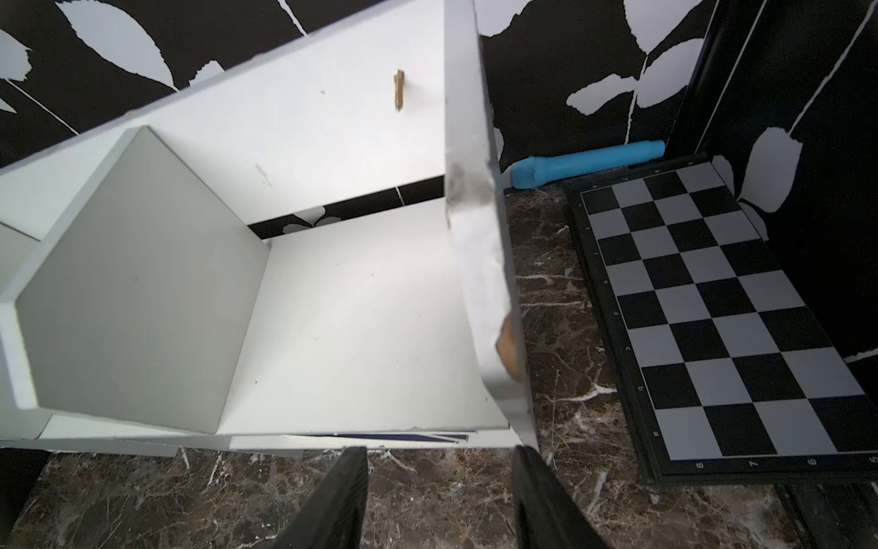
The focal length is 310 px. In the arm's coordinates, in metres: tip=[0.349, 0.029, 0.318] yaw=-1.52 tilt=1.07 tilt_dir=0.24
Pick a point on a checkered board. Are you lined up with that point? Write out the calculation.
Checkered board: at (748, 405)
Spot straight below the gripper: (526, 486)
Gap right in the image ≈ 0.208 m
Gap up in the image ≈ 0.060 m
Image right, in the arm's axes = (cos(yaw), sin(yaw)) = (cos(-1.52), sin(-1.52)) = (0.051, -0.999)
Image up, in the arm's axes = (-sin(yaw), cos(yaw)) = (0.999, 0.051)
Move = gap right × image right + gap up × image up = 0.208 × (0.051, -0.999) + 0.060 × (0.999, 0.051) = (0.071, -0.205) m
Goal = tip + move = (0.349, 0.029) + (0.071, -0.205) = (0.420, -0.176) m
Distance to move = √(0.071² + (-0.205)²) = 0.217 m
Lined up (within 0.02 m)? 0.217 ≥ 0.02, so no
